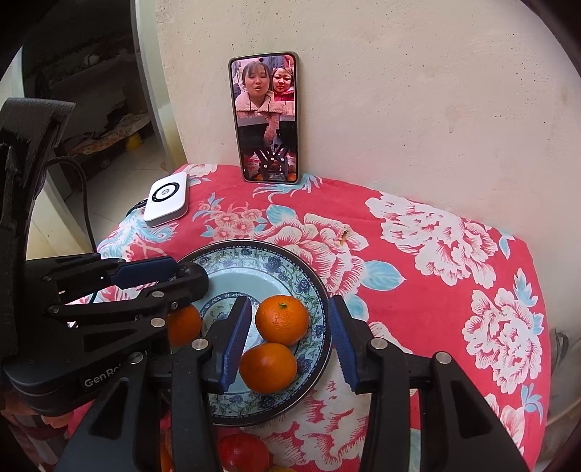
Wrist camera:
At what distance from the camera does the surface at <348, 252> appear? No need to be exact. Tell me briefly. 198 millimeters from the camera.
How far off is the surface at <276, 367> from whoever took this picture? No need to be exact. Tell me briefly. Maybe 109 millimeters.
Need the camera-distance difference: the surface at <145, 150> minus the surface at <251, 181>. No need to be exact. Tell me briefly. Around 1620 millimeters, I think.
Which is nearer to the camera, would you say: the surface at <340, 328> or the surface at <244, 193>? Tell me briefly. The surface at <340, 328>, by the look of it.
